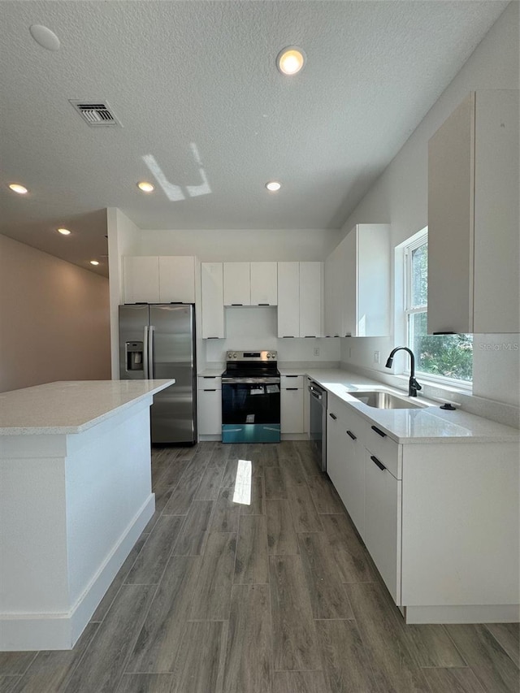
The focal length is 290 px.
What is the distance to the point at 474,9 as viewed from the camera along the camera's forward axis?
1351mm

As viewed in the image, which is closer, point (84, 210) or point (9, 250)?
point (84, 210)

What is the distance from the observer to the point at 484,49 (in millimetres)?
1493

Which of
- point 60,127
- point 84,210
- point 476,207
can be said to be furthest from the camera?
point 84,210

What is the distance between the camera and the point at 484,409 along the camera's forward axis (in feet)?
5.03

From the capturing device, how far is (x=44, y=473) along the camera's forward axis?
123cm

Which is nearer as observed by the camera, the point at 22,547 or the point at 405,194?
the point at 22,547

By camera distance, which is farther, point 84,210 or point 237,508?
point 84,210

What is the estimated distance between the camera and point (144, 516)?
204 centimetres

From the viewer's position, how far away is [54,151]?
7.78ft

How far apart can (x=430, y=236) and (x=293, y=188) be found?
197 centimetres

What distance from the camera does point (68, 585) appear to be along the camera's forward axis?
125 centimetres

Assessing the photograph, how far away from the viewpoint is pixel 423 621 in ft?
4.36

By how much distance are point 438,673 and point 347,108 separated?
2999 millimetres

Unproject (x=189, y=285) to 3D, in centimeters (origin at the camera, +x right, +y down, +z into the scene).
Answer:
(-90, -78, 369)

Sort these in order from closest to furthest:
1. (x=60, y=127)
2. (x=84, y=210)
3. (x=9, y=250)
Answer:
(x=60, y=127) < (x=84, y=210) < (x=9, y=250)

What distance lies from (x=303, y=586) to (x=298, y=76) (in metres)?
2.87

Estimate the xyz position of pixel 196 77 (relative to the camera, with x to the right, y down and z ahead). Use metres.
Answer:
(-0.38, -1.58, 1.69)

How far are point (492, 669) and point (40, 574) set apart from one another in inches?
75.1

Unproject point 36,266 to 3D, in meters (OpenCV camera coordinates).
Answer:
(-3.89, -1.39, 5.00)

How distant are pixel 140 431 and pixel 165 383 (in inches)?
15.1

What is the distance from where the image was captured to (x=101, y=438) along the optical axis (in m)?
1.53

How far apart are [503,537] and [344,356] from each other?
2807mm
